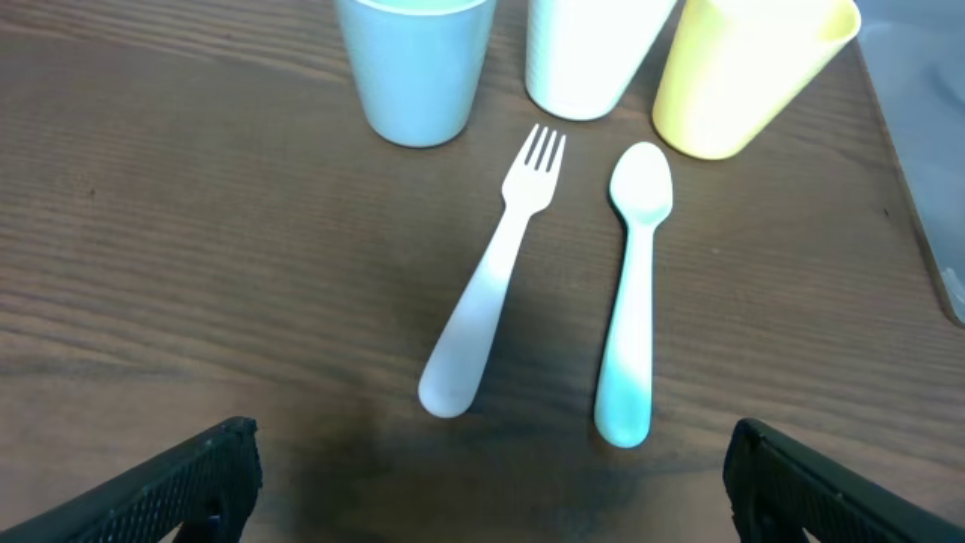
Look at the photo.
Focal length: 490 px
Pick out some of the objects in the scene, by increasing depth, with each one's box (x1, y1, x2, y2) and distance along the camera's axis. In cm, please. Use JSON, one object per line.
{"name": "white fork", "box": [419, 125, 565, 418], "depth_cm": 19.3}
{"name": "blue cup", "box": [336, 0, 496, 148], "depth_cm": 20.9}
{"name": "yellow cup", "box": [653, 0, 861, 160], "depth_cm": 22.4}
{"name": "white cup", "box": [526, 0, 676, 121], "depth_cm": 24.4}
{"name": "teal spoon", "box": [594, 143, 672, 448], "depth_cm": 25.3}

